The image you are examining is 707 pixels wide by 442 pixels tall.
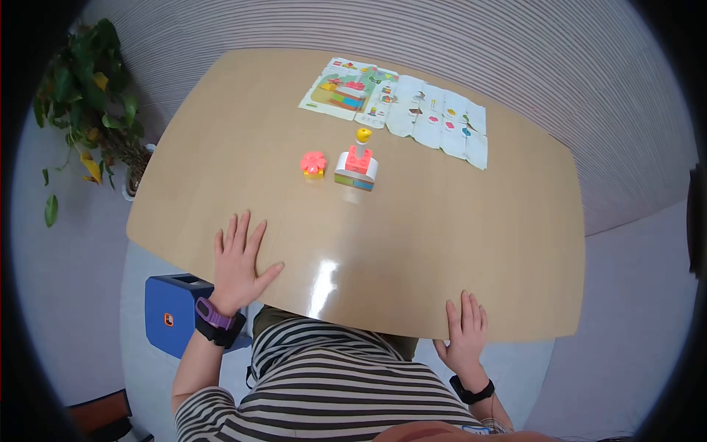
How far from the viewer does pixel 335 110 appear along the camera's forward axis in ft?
1.362

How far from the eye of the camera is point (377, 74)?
452 millimetres

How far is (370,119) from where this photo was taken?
415 mm

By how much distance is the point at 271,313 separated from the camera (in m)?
0.447

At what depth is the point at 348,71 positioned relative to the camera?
0.446 meters

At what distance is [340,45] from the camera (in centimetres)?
43.7

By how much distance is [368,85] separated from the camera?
1.435 ft

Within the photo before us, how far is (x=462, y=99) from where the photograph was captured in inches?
17.98

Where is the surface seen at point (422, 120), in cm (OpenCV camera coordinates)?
(13.5, -21.4, 42.7)

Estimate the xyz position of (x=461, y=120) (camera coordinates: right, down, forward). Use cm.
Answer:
(23.4, -22.9, 43.8)

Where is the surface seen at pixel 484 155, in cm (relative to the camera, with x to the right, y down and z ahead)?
(27.5, -14.5, 42.2)

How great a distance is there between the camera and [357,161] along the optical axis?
0.307m

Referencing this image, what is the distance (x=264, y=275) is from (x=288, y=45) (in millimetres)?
567

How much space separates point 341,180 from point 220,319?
0.282 metres

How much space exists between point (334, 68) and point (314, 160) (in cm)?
28.7

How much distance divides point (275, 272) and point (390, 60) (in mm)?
542
